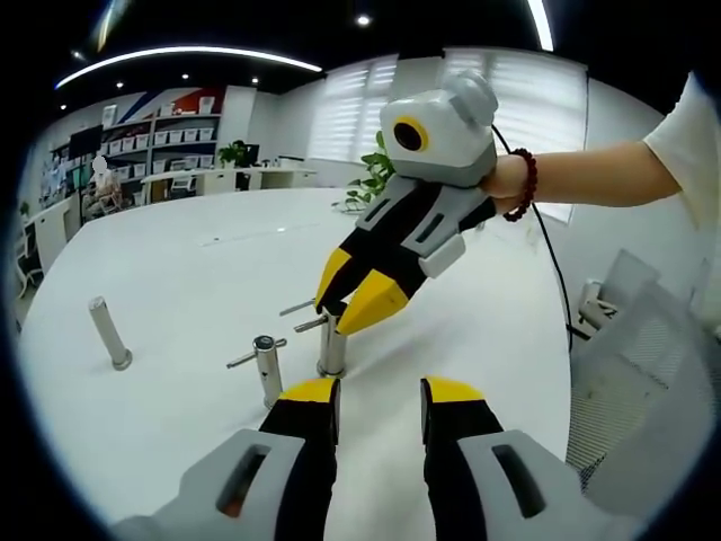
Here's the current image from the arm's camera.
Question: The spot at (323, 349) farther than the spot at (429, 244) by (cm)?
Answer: 2.9 cm

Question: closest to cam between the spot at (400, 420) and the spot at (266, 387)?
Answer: the spot at (266, 387)

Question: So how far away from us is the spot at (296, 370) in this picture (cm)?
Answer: 18.0 cm

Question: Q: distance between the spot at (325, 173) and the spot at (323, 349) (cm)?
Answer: 394.6 cm

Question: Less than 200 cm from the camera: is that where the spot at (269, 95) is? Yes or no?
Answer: no

